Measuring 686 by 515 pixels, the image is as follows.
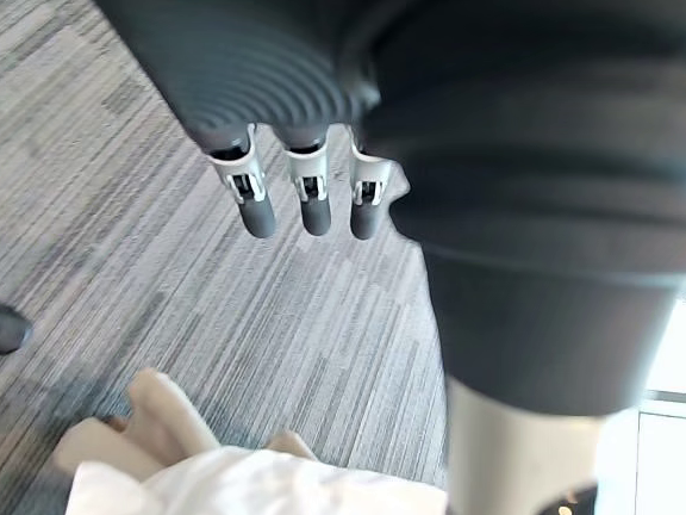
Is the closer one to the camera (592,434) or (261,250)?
(592,434)

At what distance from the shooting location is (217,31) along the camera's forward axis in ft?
0.211

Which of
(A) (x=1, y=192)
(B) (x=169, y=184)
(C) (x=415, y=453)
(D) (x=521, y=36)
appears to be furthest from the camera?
(C) (x=415, y=453)

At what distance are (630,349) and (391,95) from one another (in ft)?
0.197

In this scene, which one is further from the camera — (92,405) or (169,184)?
(169,184)

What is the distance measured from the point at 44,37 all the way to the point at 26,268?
12.51 inches

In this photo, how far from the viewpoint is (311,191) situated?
0.165 metres

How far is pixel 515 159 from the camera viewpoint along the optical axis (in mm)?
57

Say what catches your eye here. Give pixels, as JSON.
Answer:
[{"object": "duvet", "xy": [248, 496]}]

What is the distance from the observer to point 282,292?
68.0 centimetres

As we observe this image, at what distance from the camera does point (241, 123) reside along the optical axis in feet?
0.297

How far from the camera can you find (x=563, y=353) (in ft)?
0.209

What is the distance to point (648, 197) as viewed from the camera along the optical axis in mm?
54

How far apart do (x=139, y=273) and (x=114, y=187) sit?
12.9cm

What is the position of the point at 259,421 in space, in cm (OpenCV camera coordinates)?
(-14.5, 28.3, 61.5)

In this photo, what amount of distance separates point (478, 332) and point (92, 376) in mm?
568

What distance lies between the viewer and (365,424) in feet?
2.498

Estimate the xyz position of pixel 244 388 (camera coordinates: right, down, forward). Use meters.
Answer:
(-0.167, 0.222, 0.608)
